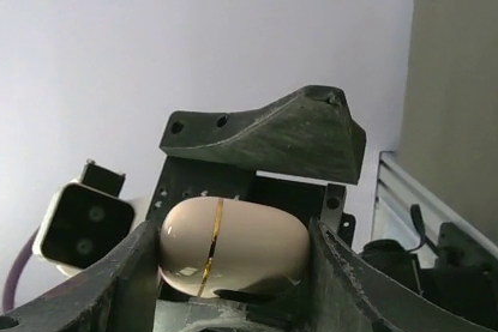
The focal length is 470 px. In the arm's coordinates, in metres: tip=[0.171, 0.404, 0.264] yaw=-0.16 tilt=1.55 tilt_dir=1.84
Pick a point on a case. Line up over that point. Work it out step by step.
Case: pixel (232, 246)
Spot straight below the gripper: right of the image
Error right in the image ≈ 0.015 m, ignoring height (the point only appears left of the landing spot because of the viewpoint)
Error up in the image ≈ -0.007 m
Image right, in the arm's axes = (cos(yaw), sin(yaw)) = (cos(-0.16), sin(-0.16)) = (0.987, -0.159)
Image up, in the arm's axes = (-sin(yaw), cos(yaw)) = (0.159, 0.987)
Move = error right × image right + error up × image up = 0.015 × (0.987, -0.159) + (-0.007) × (0.159, 0.987) = (0.014, -0.009) m
Goal = tip + move = (0.171, 0.404) + (0.014, -0.009) = (0.185, 0.395) m
Length of the move = √(0.014² + (-0.009)²) = 0.017 m
Already lined up (within 0.02 m)? 0.017 < 0.02, so yes
